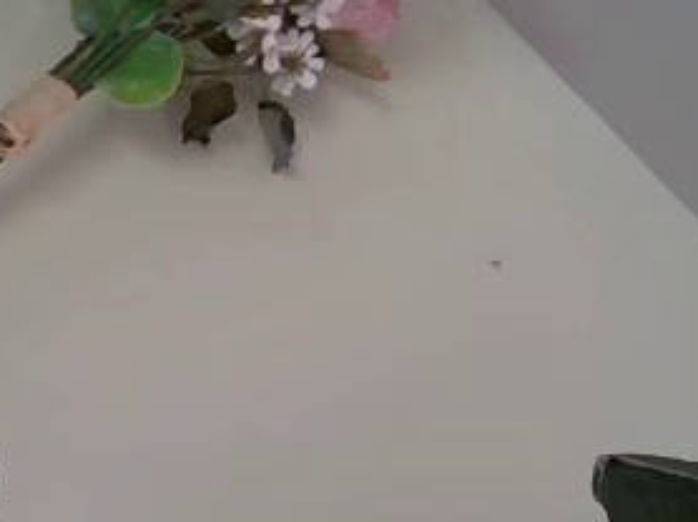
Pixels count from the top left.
Q: I want to know how far point <543, 312> is from point <365, 139>. In cm, please. Number only.
A: 10.2
Q: closer one? point <33, 11> / point <543, 312>
A: point <33, 11>
Q: How far into the scene is point <470, 289>, counting from the camera (cm)? Number only.
A: 39.7
Q: Determine the distance from point <470, 289> to point <332, 161>. In cm, please. Number only.
A: 7.4
Q: What's the distance from my viewpoint to point <365, 139> (cm)? Number only.
A: 39.3
Q: Can you measure point <33, 11> to point <372, 202> (cm)? Number only.
A: 14.0
Q: Please verify whether the lens is less than 80 cm from point <571, 387>.
A: Yes.
